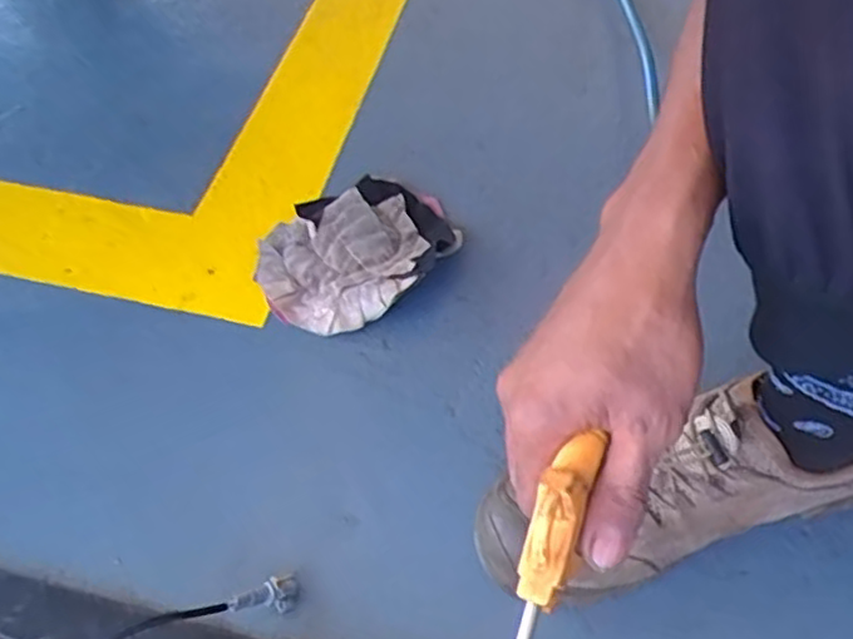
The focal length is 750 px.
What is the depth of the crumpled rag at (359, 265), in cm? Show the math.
Opposite edges: (277, 316), (416, 194)
Actual size ≈ 16.1 cm
Size in pixels = √((416 - 277)² + (316 - 194)²) = 185 px
Distance = focal length · actual size / size in pixels = 750 · 16.1 / 185 = 65.3 cm
